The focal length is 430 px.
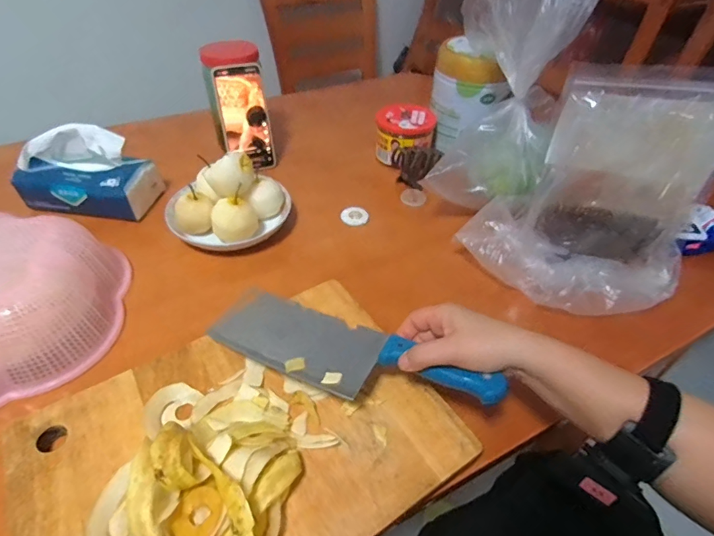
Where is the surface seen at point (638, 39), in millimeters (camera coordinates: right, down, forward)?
(722, -587, 1114)

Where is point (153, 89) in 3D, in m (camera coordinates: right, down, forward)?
(-0.729, -0.639, 1.520)

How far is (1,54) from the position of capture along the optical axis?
1455 mm

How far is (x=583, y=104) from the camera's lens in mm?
478

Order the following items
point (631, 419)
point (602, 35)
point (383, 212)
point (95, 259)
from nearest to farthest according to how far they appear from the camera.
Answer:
point (631, 419) → point (95, 259) → point (383, 212) → point (602, 35)

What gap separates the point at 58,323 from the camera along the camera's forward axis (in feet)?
1.39

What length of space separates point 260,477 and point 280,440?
0.04 metres

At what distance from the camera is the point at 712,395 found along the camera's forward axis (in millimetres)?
1384

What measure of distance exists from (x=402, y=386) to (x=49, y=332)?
1.163 feet

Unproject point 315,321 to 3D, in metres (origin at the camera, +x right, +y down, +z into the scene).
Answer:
(-0.042, 0.055, 0.436)

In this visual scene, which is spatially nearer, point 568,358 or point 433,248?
point 568,358

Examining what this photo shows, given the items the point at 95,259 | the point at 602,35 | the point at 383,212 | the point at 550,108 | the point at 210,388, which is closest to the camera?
the point at 210,388

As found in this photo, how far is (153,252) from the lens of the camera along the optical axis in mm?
575

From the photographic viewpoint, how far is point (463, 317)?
0.38 meters

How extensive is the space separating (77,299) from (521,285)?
513 mm

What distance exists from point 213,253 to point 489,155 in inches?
15.73

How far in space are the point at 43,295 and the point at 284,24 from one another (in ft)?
4.47

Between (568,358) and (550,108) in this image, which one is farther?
(550,108)

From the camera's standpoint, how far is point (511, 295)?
1.772 feet

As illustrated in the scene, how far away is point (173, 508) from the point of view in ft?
1.02

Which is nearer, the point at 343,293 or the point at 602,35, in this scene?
the point at 343,293

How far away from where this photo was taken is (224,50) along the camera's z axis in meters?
0.67

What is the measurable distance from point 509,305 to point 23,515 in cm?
50.9
